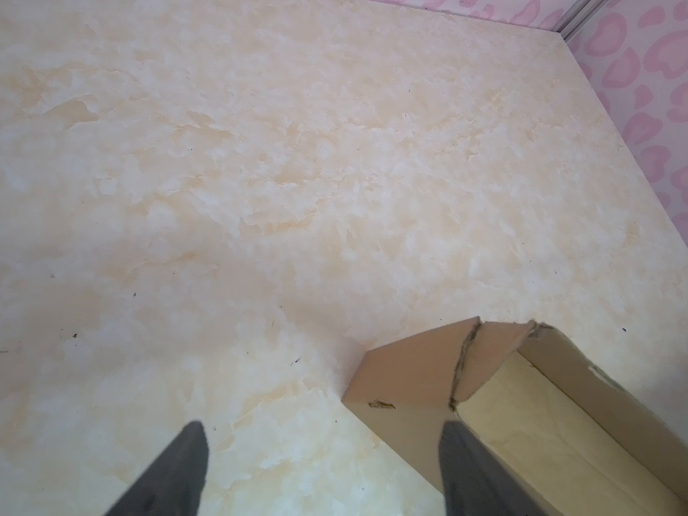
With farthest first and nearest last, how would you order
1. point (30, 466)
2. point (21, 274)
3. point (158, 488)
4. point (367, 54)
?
point (367, 54) → point (21, 274) → point (30, 466) → point (158, 488)

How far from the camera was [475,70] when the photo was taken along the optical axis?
0.561 metres

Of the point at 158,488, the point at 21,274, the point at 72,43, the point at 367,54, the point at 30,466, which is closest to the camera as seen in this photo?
the point at 158,488

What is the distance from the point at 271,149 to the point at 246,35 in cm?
16.2

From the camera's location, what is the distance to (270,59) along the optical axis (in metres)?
0.409

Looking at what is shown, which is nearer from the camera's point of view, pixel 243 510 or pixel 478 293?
pixel 243 510

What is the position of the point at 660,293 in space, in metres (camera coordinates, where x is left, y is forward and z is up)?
(-0.454, 0.523, -0.046)

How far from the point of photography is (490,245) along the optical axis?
0.432 meters

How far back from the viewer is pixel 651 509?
7.46 inches

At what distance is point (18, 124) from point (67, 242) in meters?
0.118

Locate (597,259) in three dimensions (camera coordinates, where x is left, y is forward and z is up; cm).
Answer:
(-35.2, 49.9, 0.0)

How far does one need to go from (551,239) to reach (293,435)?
0.409 metres

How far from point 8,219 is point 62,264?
0.054 m

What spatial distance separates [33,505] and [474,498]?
0.278 metres

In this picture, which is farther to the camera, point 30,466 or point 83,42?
point 83,42

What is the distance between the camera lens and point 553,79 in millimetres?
637

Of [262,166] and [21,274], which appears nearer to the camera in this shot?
[21,274]

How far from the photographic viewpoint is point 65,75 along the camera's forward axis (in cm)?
30.8

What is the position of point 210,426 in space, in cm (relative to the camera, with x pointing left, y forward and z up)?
(10.3, 25.8, -12.0)

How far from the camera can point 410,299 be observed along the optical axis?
36.3 cm

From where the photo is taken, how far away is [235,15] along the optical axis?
1.358 feet

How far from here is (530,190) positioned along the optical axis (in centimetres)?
49.9

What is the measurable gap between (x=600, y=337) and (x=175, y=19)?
62.7cm
